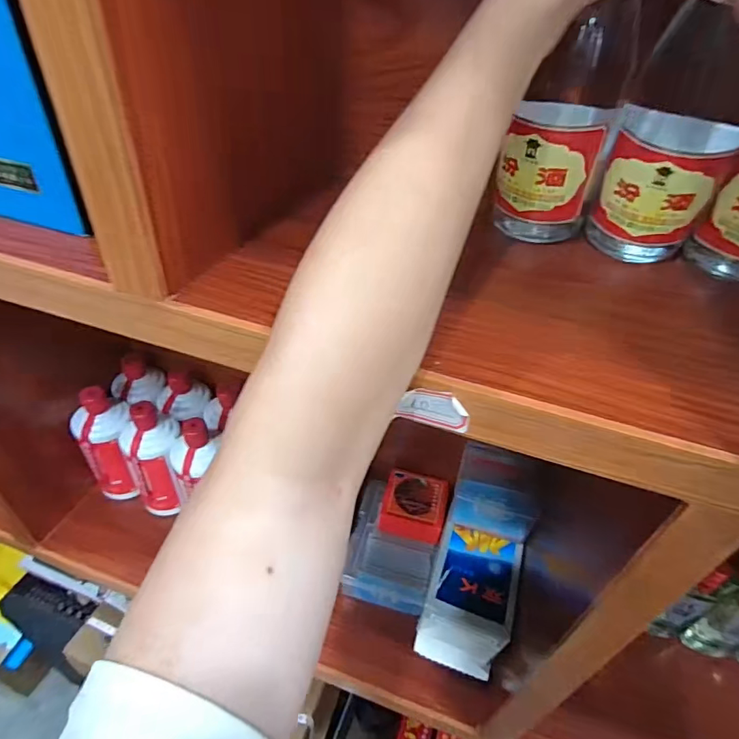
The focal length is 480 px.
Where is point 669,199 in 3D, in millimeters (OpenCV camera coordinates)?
(194, -110, 315)

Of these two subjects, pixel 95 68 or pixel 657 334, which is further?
pixel 657 334

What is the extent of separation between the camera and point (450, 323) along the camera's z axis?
0.895 ft

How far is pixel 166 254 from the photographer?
26.4 cm

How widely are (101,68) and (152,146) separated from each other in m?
0.038

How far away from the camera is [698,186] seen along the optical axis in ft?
1.013

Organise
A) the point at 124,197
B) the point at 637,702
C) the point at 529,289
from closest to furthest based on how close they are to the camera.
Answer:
1. the point at 124,197
2. the point at 529,289
3. the point at 637,702

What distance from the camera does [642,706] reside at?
0.597 meters

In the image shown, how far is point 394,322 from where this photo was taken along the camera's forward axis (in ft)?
0.627

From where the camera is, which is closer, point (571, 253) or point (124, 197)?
point (124, 197)

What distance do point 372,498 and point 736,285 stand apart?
0.508 metres

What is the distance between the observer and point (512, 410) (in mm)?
234

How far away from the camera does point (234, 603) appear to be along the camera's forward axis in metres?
0.156

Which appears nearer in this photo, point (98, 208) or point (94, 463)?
point (98, 208)

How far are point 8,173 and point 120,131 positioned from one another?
0.159 metres

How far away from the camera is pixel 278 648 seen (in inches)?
6.20

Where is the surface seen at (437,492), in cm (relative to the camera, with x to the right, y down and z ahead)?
(9.4, 17.3, 66.1)

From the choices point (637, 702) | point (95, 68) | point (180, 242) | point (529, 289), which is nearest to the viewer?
point (95, 68)

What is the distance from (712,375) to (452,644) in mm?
423

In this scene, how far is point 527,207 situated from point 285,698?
13.04 inches

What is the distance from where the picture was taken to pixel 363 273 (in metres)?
0.184

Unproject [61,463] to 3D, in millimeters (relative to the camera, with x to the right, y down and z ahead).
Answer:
(-443, 136, 678)

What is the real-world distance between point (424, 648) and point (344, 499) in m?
0.453
